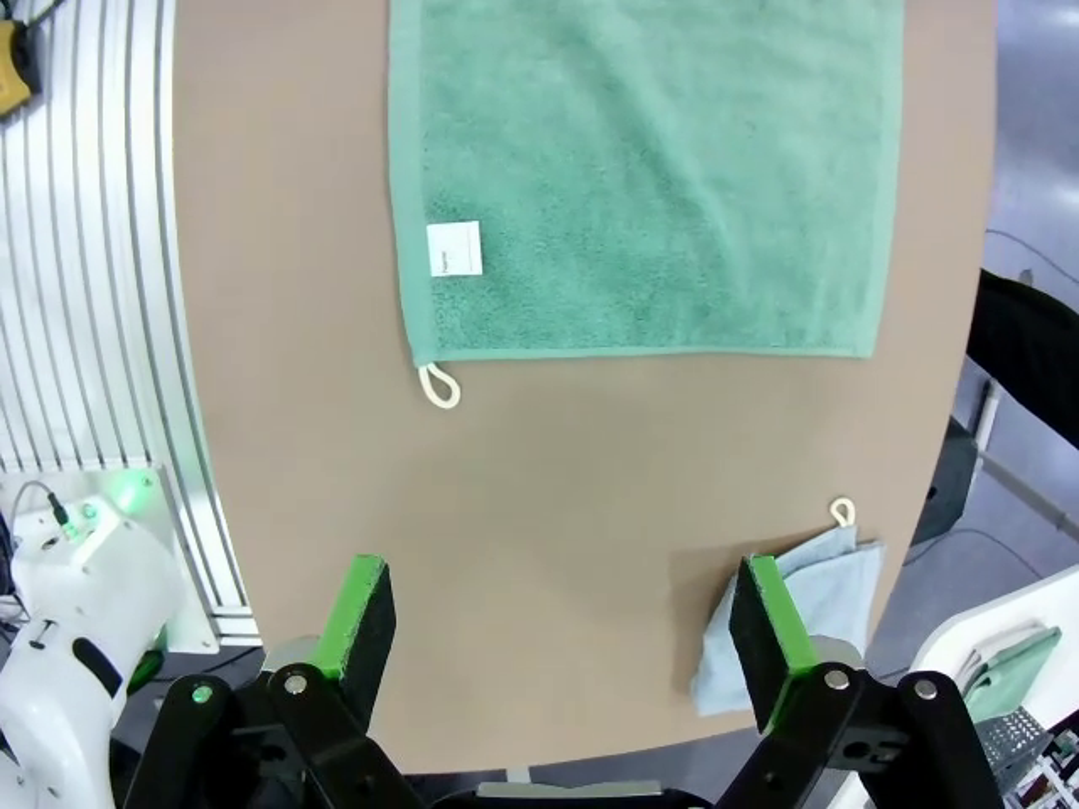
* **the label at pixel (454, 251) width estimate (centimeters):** 3
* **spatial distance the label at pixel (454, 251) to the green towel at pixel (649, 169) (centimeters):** 13
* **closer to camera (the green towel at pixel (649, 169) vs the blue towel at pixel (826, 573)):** green towel
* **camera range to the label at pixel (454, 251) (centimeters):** 35
